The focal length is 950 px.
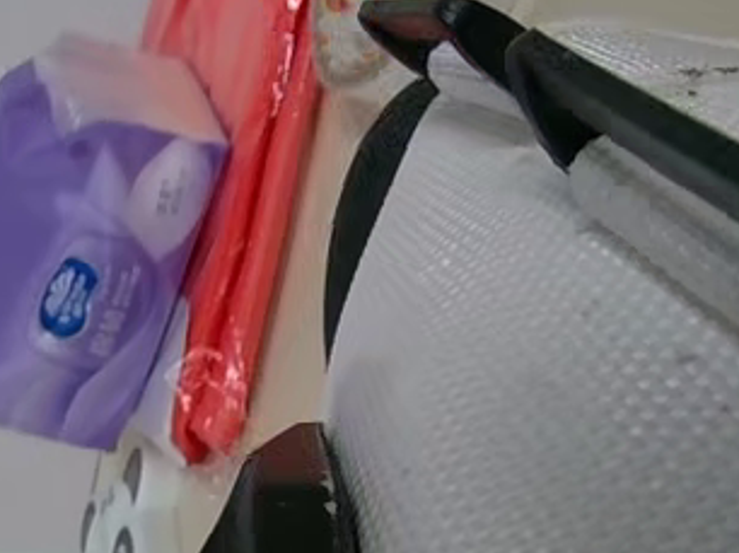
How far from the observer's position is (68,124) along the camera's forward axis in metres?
0.29

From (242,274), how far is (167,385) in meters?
0.05

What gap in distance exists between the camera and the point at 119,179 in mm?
291

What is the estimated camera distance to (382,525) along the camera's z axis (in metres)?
0.07

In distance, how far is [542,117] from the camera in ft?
0.26

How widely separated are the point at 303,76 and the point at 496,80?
0.21m

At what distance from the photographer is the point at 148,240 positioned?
299mm

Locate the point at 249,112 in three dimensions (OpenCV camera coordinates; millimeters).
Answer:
(-38, -51, 302)

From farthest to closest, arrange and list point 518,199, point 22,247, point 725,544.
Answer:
point 22,247 > point 518,199 > point 725,544

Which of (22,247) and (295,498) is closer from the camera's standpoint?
(295,498)

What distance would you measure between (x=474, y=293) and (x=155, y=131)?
23.2 cm

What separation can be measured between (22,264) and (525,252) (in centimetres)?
24.9

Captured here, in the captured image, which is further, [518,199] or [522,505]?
[518,199]

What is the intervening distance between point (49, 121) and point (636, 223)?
0.26 meters

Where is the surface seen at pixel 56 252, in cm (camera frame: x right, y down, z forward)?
(-9.8, -0.8, 29.1)

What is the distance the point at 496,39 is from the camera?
0.09 m

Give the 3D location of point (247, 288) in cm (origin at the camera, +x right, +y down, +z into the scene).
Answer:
(-3.7, 0.4, 28.4)

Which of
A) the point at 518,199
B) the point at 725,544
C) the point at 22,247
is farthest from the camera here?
the point at 22,247

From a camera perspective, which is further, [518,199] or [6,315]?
[6,315]

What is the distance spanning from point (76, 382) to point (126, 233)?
0.05 m

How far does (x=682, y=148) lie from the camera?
0.06m

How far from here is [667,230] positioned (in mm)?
66

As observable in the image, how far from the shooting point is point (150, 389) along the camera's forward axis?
31.6cm
